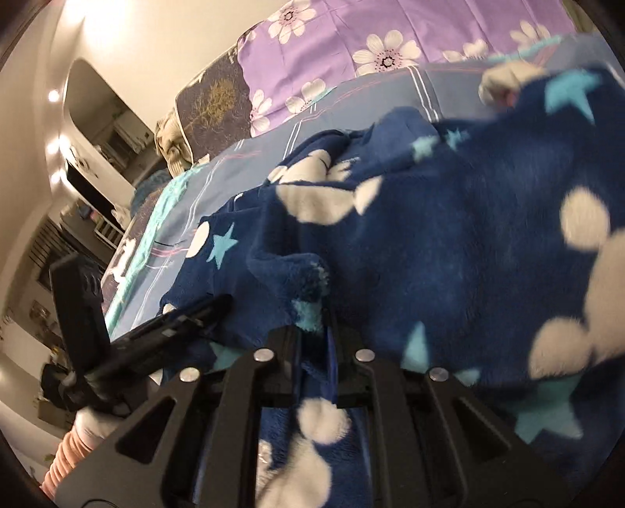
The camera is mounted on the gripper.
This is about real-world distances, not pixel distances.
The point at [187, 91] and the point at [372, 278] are 58 inches apart.
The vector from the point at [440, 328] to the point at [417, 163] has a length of 5 inches.
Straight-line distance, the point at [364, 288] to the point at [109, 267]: 43 inches.
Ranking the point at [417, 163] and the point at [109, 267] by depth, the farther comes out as the point at [109, 267].
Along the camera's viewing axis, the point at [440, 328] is 4 inches out.
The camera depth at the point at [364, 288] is 5 inches.
